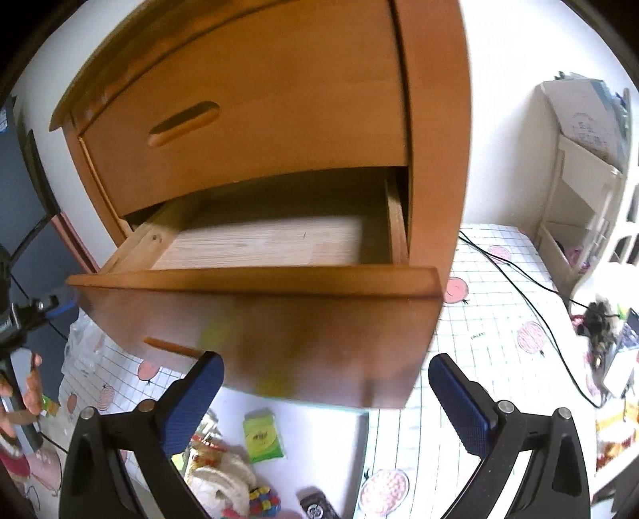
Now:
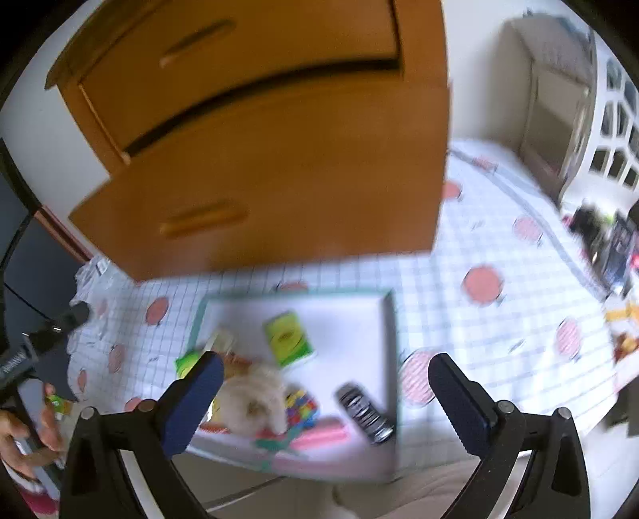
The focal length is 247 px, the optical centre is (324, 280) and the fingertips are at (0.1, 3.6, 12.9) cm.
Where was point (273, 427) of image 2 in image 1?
[237, 511]
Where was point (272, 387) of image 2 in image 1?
[240, 481]
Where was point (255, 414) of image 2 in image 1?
[222, 498]
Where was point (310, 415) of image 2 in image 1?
[271, 508]
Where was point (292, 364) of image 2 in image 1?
[262, 462]
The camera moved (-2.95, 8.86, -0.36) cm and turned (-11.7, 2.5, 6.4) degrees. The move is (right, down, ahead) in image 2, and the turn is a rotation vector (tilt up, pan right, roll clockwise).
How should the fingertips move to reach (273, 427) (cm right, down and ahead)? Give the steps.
Match in image 1: (237, 511)
Lens distortion: too large to triangulate
Depth by eye: about 25.5 cm
Right of the camera: about -6.2 cm
Down from the camera: about 17.7 cm
Offset = (right, down, depth) - fingertips = (-6.2, 17.7, 25.5) - (0.1, 3.6, 12.9) = (-6.3, 14.1, 12.6) cm
Would the fingertips close on that exact spot? no
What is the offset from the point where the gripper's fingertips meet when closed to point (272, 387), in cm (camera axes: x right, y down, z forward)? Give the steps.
Match in image 1: (240, 481)
Lens distortion: too large to triangulate
Depth by eye: about 27.3 cm
Right of the camera: about -6.2 cm
Down from the camera: about 12.9 cm
Offset = (right, down, depth) - fingertips = (-6.2, 12.9, 27.3) - (0.1, 3.6, 12.9) = (-6.3, 9.3, 14.4) cm
Would the fingertips close on that exact spot? no
